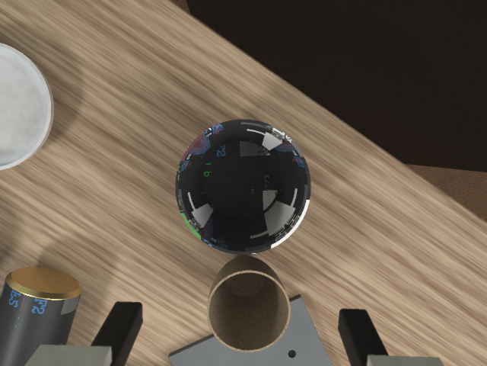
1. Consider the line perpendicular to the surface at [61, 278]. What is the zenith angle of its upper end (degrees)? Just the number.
90
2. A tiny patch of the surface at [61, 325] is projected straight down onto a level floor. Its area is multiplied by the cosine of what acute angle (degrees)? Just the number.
61
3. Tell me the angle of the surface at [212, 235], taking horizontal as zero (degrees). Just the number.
82
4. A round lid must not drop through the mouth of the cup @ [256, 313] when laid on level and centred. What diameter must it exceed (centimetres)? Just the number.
7.1
